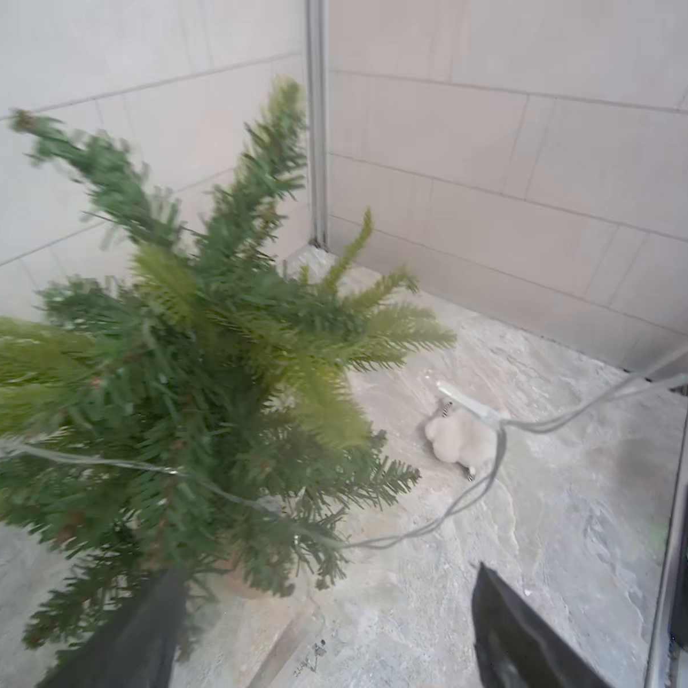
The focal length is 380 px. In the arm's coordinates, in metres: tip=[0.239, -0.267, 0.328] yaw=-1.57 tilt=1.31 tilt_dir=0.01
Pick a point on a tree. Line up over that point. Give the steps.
Tree: at (184, 368)
Spot straight below the gripper: below the picture
Offset right in the picture ~ -0.071 m
Offset up in the picture ~ 0.102 m
Picture right, in the arm's axes = (cos(yaw), sin(yaw)) = (cos(-1.57), sin(-1.57)) = (0.001, -1.000)
Picture up, in the arm's axes = (-sin(yaw), cos(yaw)) = (1.000, 0.001)
Move = offset right * picture right + offset up * picture up = -0.071 * (0.001, -1.000) + 0.102 * (1.000, 0.001) = (0.102, 0.071) m
Goal = tip + move = (0.239, -0.267) + (0.102, 0.071) = (0.341, -0.196) m
Distance to move = sqrt(0.102**2 + 0.071**2) = 0.124 m
Lined up before moving (within 0.02 m)? 0.124 >= 0.02, so no
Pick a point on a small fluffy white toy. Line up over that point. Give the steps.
Small fluffy white toy: at (463, 440)
Spot straight below the gripper: below the picture
Offset right in the picture ~ 0.165 m
Offset up in the picture ~ 0.260 m
Picture right, in the arm's axes = (cos(yaw), sin(yaw)) = (cos(-1.57), sin(-1.57)) = (0.001, -1.000)
Picture up, in the arm's axes = (-sin(yaw), cos(yaw)) = (1.000, 0.001)
Move = offset right * picture right + offset up * picture up = 0.165 * (0.001, -1.000) + 0.260 * (1.000, 0.001) = (0.260, -0.165) m
Goal = tip + move = (0.239, -0.267) + (0.260, -0.165) = (0.499, -0.432) m
Distance to move = sqrt(0.260**2 + (-0.165)**2) = 0.308 m
Lined up before moving (within 0.02 m)? 0.308 >= 0.02, so no
